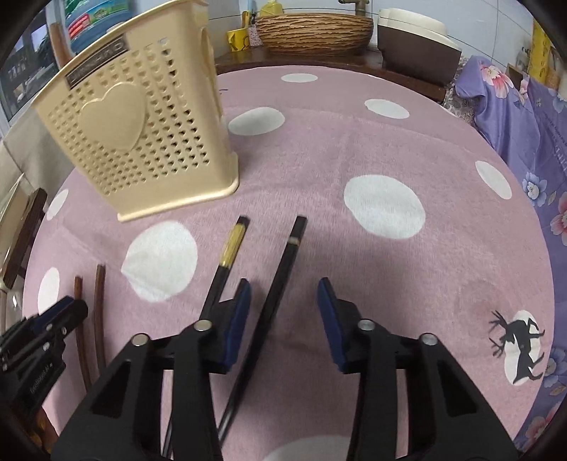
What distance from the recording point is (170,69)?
8.4 centimetres

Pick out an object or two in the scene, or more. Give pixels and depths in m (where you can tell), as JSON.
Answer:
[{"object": "gold-banded black chopstick", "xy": [230, 248], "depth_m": 0.144}, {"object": "woven basket", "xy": [315, 28]}, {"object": "floral purple cloth", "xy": [524, 106]}, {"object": "plain black chopstick", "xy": [283, 262], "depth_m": 0.138}]

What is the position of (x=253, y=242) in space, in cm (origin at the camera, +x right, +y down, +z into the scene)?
(-2.1, 0.9, 15.1)

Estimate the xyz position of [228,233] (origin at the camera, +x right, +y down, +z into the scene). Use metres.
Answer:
(-0.041, 0.003, 0.156)

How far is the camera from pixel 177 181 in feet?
0.514

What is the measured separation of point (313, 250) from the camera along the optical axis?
14.3cm

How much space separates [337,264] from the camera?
0.448ft

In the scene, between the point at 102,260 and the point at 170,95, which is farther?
the point at 102,260

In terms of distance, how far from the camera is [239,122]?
25.2 centimetres

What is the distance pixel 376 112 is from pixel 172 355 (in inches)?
12.83

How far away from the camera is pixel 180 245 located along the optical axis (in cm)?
15.4

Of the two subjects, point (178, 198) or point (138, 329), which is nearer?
point (138, 329)

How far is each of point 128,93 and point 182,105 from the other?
3.8 centimetres

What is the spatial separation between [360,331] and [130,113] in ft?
0.558

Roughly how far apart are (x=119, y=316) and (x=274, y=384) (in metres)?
0.125

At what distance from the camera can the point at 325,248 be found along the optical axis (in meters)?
0.144

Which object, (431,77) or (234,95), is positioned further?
(431,77)

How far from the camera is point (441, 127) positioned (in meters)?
0.234
